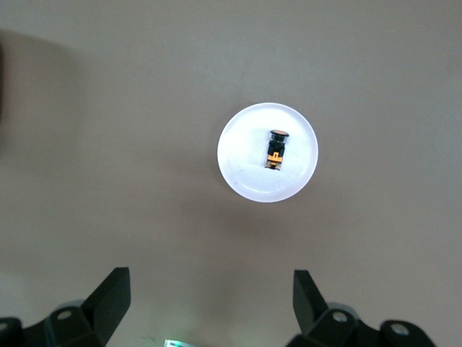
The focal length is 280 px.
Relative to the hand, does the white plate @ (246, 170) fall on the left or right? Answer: Right
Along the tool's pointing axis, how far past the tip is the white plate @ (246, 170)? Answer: 0.381m
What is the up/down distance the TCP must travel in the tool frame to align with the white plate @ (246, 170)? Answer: Up 0.024m
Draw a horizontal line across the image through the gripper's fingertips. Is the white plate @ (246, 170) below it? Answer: No
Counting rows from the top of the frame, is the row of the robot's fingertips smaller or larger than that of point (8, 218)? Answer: Larger
